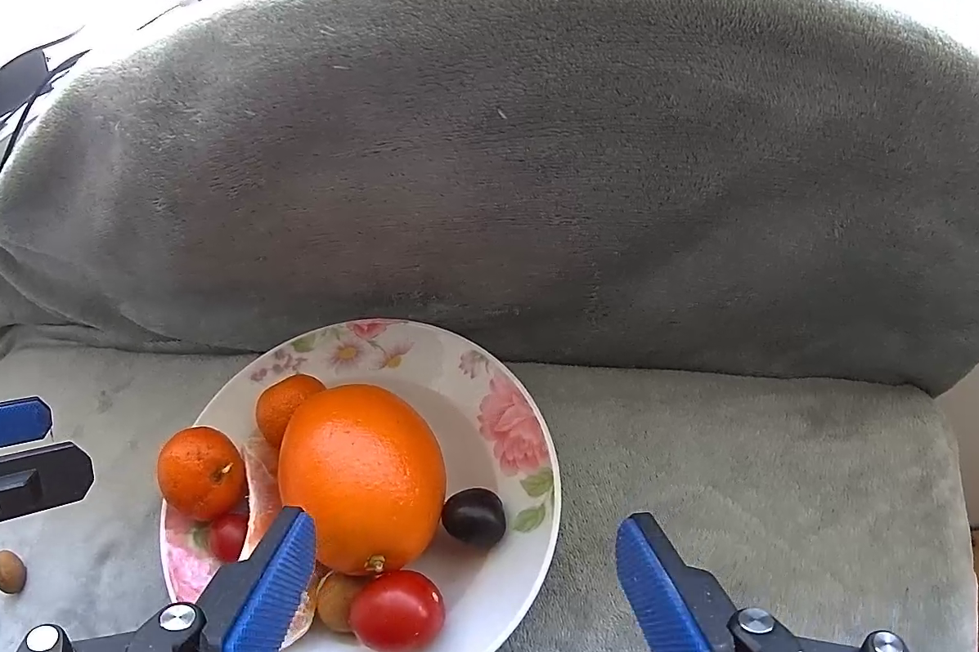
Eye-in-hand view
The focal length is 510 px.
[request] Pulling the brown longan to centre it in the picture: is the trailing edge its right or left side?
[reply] Left.
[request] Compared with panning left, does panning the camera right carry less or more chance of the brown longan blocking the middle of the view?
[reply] Less.
